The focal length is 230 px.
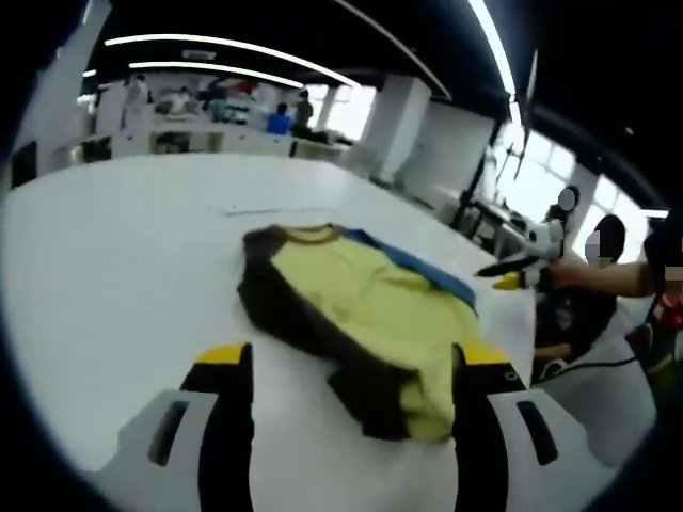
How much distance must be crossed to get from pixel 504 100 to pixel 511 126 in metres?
0.637

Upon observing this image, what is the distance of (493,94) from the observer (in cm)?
279.0

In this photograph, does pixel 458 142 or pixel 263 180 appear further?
pixel 458 142

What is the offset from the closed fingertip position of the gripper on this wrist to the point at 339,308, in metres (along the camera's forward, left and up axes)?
(0.133, 0.010, -0.017)

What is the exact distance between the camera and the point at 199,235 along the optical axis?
29.9 cm

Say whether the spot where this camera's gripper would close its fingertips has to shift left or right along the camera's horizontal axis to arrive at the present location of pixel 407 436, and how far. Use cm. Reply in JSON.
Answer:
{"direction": "right", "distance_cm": 5.2}

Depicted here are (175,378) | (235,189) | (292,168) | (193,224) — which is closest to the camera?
(175,378)

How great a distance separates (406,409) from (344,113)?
605.0cm

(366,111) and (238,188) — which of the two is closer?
(238,188)

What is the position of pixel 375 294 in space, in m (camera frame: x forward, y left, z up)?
(0.313, -0.034, -0.063)

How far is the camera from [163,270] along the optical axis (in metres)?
0.212

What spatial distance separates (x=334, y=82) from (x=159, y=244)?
6546 millimetres

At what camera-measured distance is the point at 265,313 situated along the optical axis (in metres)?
0.209

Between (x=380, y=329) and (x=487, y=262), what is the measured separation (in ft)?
1.726

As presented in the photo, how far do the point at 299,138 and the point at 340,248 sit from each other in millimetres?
2513

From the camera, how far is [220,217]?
366 millimetres

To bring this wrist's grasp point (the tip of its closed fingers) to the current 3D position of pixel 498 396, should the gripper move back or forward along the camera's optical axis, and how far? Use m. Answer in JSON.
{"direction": "back", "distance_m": 0.065}

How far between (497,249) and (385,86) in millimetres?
3933

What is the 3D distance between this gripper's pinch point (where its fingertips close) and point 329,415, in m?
0.092

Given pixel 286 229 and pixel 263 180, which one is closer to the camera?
pixel 286 229

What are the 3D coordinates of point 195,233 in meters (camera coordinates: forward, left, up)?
(0.300, 0.247, 0.027)

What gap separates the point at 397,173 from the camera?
13.413ft

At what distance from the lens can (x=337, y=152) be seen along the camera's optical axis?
2.671m

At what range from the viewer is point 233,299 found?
0.226 metres

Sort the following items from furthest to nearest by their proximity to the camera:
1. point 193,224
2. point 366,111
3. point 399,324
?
point 366,111 → point 193,224 → point 399,324

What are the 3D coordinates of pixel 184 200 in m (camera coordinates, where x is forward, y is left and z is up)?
(0.373, 0.350, 0.105)

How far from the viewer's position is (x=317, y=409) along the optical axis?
0.503 ft
